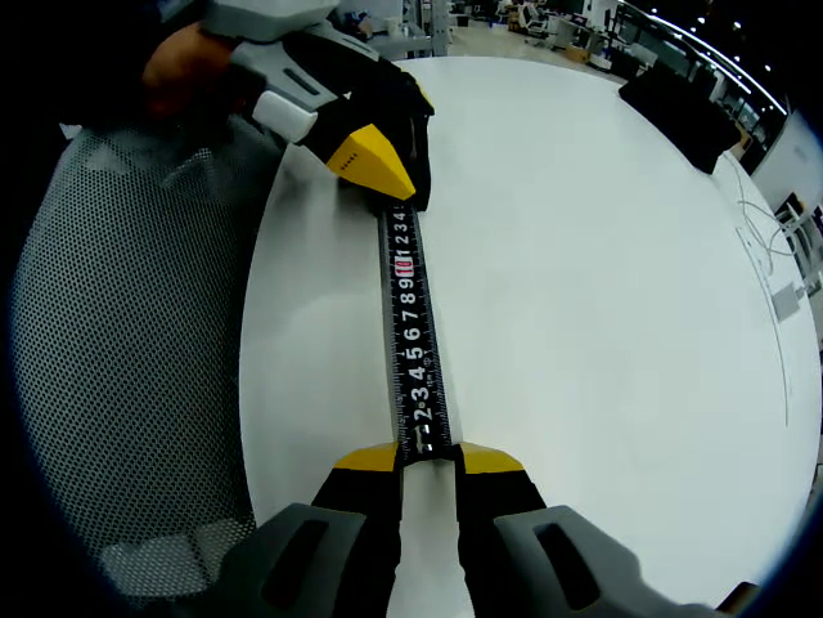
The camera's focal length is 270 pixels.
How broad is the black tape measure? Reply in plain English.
I'd estimate 2.2cm.

